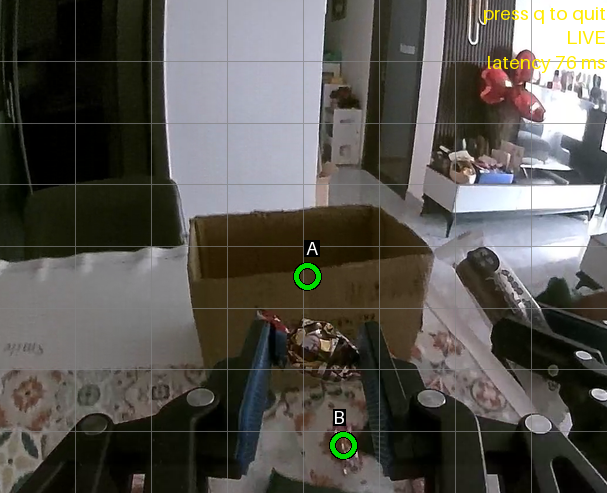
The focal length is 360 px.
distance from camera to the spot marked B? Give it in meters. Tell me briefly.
0.31 m.

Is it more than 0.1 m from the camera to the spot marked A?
Yes.

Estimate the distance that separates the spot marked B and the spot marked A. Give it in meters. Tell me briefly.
They're about 0.17 m apart.

